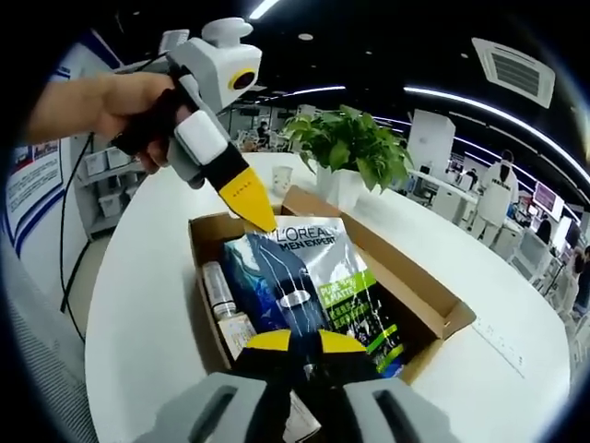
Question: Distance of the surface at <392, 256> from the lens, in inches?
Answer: 12.5

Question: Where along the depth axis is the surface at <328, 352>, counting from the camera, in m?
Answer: 0.081

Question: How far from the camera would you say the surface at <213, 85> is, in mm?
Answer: 104

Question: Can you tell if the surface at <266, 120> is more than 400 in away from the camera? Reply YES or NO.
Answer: NO.

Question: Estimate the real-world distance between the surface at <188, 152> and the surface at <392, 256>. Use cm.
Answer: 32.8

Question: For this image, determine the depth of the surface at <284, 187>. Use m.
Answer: 0.634

